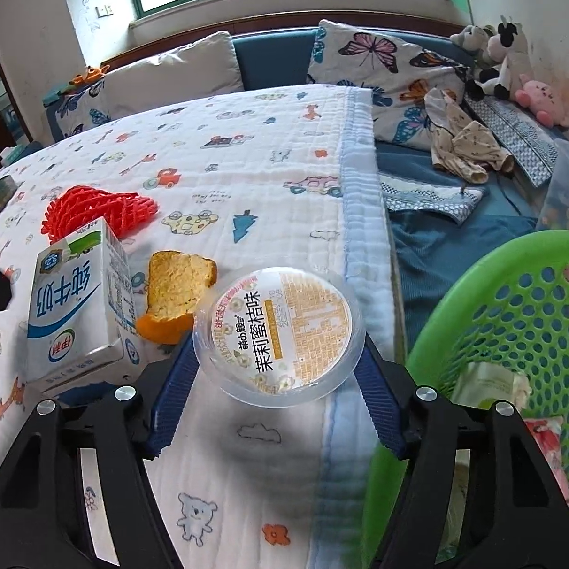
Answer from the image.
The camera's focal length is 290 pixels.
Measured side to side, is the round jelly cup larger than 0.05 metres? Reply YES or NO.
YES.

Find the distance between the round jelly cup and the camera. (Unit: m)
0.107 metres.

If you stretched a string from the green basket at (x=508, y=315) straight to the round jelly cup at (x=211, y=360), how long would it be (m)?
0.201 metres.

